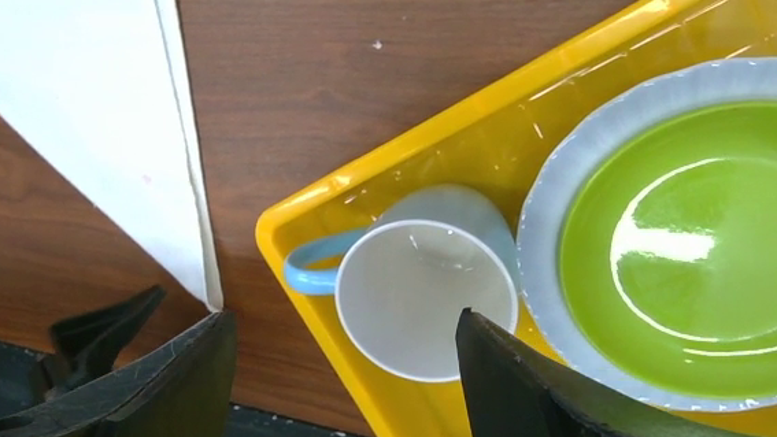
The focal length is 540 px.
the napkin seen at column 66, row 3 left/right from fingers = 19.1 cm left
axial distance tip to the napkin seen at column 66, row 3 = 28.1 cm
